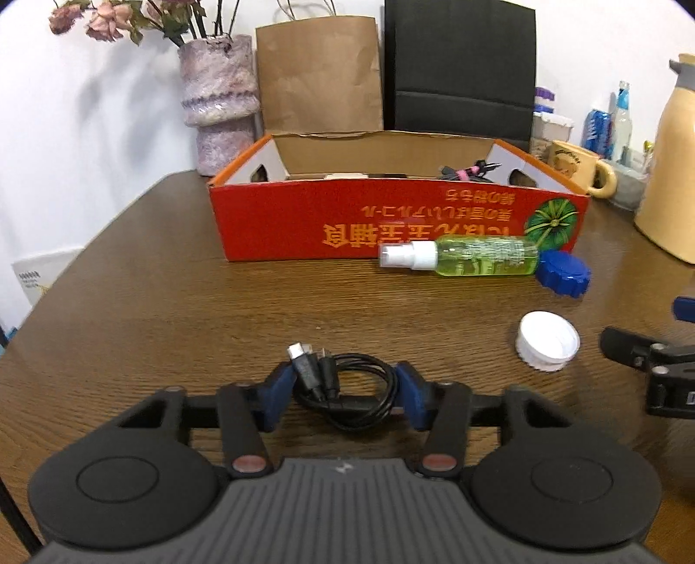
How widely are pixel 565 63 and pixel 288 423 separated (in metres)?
0.826

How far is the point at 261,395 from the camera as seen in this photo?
0.100 meters

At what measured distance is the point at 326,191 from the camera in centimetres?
22.8

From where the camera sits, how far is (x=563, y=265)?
0.228 metres

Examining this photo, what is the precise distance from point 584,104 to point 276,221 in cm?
77.3

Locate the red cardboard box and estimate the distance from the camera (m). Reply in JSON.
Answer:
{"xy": [304, 217], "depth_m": 0.241}

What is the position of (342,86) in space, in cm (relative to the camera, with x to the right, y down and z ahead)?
(-0.6, -33.2, 45.7)

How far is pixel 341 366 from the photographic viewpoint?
16.6 centimetres

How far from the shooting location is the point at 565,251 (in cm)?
25.7

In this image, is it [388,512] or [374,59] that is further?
[374,59]

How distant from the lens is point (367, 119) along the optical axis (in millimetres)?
488

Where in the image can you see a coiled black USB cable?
(343, 386)

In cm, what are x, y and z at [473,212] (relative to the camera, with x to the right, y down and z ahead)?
(10.1, -6.1, 23.7)

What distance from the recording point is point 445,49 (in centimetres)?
38.8

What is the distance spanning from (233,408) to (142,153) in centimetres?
69.7

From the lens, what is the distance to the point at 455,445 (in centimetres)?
6.6

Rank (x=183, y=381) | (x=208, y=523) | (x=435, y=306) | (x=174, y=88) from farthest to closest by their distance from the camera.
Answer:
(x=174, y=88)
(x=435, y=306)
(x=183, y=381)
(x=208, y=523)

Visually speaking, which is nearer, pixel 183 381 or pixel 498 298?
pixel 183 381

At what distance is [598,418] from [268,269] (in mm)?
259
